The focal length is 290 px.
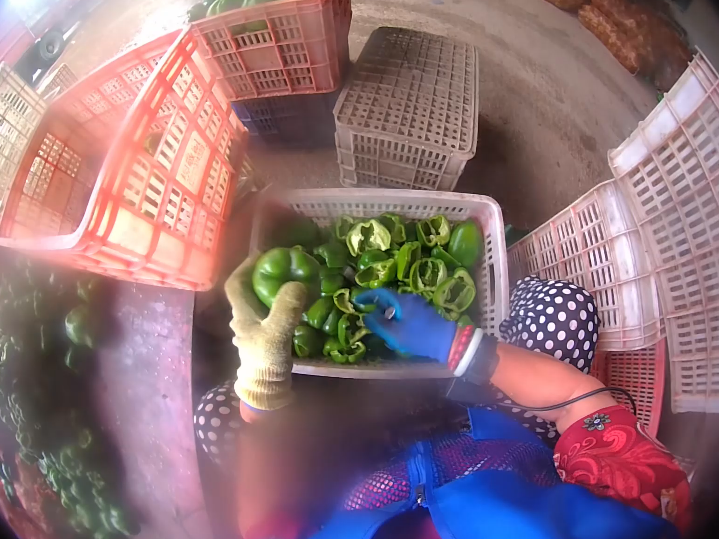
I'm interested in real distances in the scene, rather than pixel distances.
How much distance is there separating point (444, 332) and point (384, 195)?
0.315m

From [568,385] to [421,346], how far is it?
203 millimetres

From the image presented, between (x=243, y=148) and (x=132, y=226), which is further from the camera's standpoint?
(x=243, y=148)

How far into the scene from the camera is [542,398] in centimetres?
28.1

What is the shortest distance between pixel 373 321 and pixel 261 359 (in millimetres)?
164

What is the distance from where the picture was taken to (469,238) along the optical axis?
1.924 feet

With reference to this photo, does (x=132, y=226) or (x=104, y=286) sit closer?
(x=132, y=226)

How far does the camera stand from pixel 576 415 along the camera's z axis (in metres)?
0.229

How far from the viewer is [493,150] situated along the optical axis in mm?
899

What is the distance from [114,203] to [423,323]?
39.3 cm

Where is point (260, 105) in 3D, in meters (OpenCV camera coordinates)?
(-0.278, -0.461, 0.680)

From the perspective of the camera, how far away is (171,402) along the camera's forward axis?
0.404 m

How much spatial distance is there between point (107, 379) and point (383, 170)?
2.847ft

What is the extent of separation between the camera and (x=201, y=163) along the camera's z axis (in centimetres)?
37.2

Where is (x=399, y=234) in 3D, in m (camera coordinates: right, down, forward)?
(0.089, -0.077, 0.626)

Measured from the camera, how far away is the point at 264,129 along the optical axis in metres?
0.778

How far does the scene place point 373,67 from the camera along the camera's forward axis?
24.70 inches

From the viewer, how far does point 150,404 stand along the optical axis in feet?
1.320

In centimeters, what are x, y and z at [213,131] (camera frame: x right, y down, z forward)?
(-24.1, -22.4, 38.7)

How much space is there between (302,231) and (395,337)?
14.13 inches
